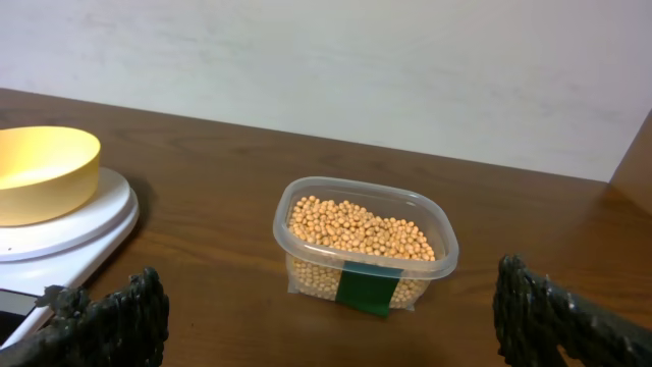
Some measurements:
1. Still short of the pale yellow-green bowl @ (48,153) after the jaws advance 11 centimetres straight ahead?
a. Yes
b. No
a
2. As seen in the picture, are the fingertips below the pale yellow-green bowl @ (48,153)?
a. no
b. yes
b
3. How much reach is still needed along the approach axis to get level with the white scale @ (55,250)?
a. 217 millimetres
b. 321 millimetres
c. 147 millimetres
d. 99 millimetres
c
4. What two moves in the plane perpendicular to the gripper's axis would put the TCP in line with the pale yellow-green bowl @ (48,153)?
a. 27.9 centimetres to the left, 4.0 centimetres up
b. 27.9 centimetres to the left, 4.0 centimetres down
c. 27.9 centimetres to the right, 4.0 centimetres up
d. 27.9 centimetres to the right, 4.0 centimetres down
b
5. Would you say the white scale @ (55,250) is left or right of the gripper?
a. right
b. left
b
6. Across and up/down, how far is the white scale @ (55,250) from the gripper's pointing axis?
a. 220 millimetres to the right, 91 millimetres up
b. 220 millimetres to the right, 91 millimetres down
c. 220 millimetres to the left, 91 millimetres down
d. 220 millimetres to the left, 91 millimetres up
c
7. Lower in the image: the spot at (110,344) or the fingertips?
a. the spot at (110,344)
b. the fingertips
a
